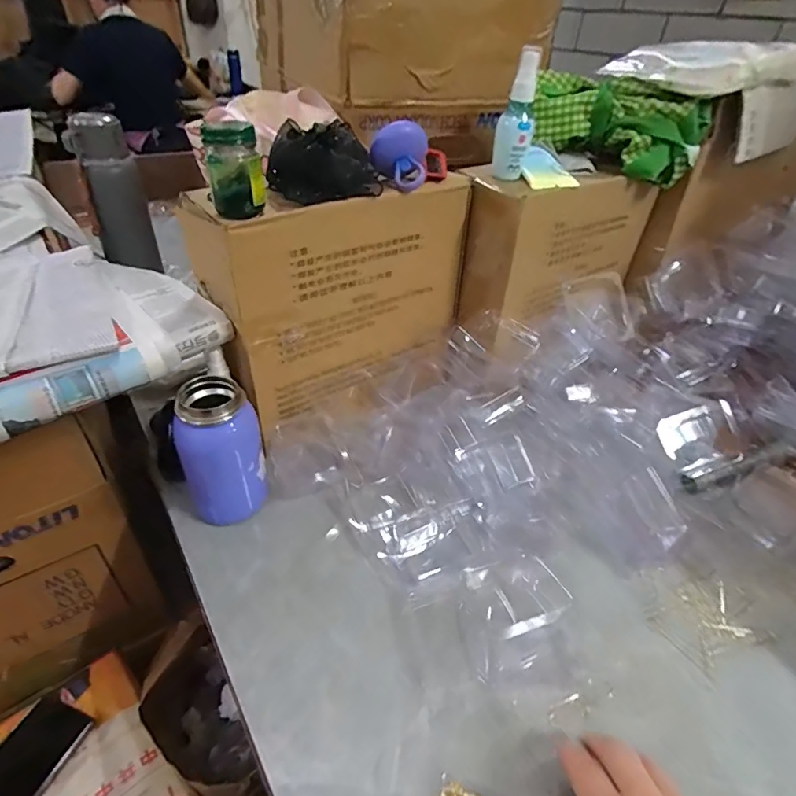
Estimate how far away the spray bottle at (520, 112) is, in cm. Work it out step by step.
Endpoints: (534, 45), (503, 180)
True span: about 14.4 cm
Span in pixels = sqrt((534 - 503)^2 + (180 - 45)^2) = 139 px
Focal length: about 480 px
Depth = focal length * true span / span in pixels = 480 * 14.4 / 139 = 49.7 cm
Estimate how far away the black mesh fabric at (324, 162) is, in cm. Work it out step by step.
Endpoints: (267, 181), (382, 181)
True span: about 10.7 cm
Span in pixels = 382 - 267 = 115 px
Depth = focal length * true span / span in pixels = 480 * 10.7 / 115 = 44.7 cm
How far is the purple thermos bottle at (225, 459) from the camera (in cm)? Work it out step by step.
Endpoints: (202, 376), (238, 523)
True span: about 14.7 cm
Span in pixels = sqrt((238 - 202)^2 + (523 - 376)^2) = 151 px
Depth = focal length * true span / span in pixels = 480 * 14.7 / 151 = 46.7 cm
